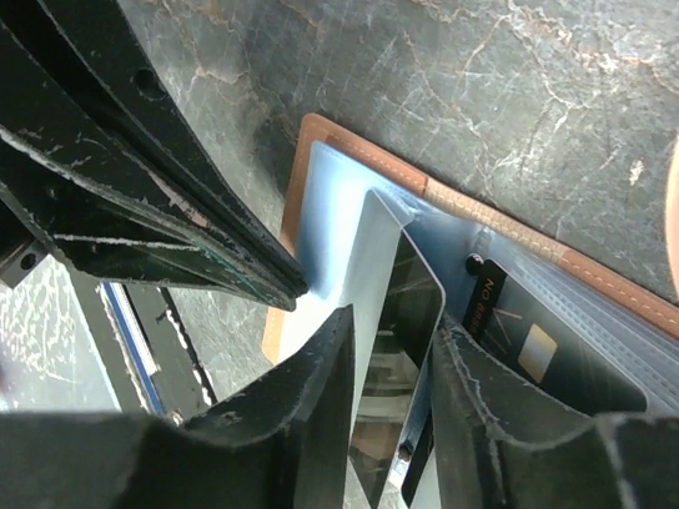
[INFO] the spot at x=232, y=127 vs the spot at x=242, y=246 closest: the spot at x=242, y=246
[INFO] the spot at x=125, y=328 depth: 35 cm
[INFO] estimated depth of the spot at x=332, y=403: 10 cm
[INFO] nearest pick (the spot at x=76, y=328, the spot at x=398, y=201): the spot at x=398, y=201
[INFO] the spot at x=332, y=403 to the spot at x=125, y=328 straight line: 28 cm
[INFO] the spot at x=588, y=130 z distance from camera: 12 cm
